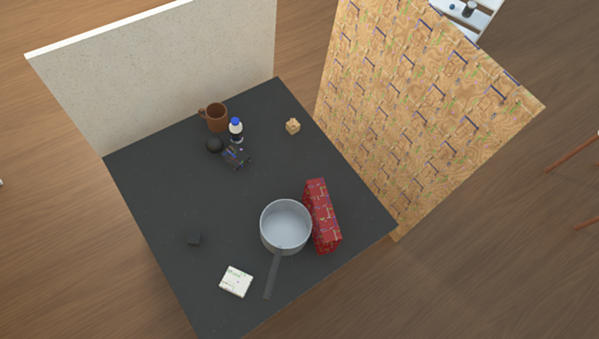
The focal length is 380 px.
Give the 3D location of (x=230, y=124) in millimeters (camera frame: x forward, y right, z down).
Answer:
(1391, -250, -163)

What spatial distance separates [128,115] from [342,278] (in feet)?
4.203

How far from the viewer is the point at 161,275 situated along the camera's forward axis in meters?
1.898

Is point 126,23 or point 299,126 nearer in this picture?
point 126,23

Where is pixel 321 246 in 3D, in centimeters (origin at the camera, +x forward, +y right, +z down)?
(121.9, 7.1, 24.6)

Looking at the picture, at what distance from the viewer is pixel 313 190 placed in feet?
4.080

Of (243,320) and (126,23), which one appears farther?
(243,320)

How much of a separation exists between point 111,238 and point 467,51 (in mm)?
1816

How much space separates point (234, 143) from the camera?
1.437 metres

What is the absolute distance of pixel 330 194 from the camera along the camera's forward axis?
1411 millimetres

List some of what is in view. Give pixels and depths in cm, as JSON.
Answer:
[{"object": "bottle", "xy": [236, 131], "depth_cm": 139.4}, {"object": "pot", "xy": [284, 232], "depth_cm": 132.3}, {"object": "box", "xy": [321, 216], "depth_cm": 120.5}, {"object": "mug", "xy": [215, 113], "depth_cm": 149.7}]

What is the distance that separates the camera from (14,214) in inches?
77.38

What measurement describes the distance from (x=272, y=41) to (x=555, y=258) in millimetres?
1948

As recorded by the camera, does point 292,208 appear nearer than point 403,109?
Yes

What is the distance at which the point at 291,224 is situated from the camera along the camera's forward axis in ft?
4.394

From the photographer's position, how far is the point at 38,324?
174.8 cm

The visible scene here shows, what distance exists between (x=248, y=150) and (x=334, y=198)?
1.221 ft

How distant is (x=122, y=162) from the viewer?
1389mm
